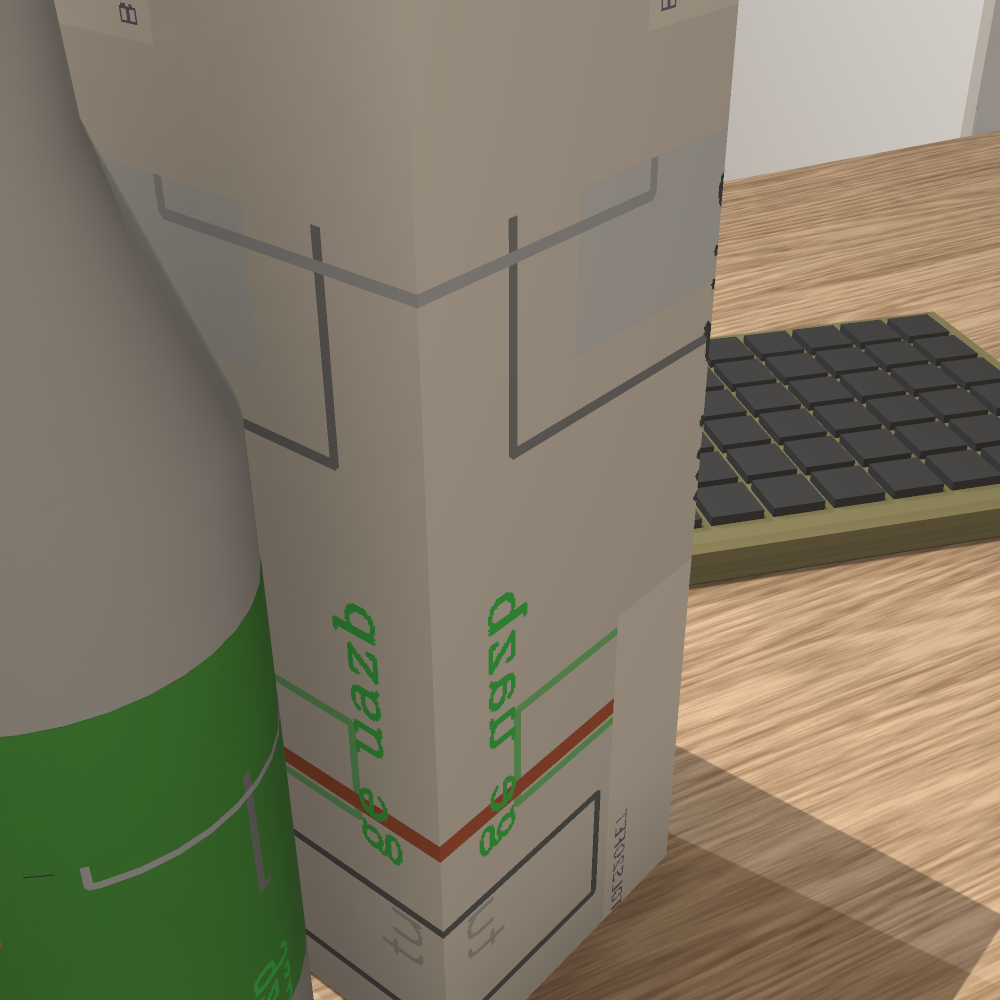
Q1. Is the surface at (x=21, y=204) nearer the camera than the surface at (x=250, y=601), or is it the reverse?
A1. surface at (x=21, y=204)

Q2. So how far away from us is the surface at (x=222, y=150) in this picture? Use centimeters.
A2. 17.7

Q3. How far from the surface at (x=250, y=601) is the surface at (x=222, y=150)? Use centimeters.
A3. 6.0

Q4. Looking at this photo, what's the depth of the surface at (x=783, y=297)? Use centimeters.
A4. 55.2

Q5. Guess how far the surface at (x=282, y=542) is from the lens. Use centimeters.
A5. 20.7

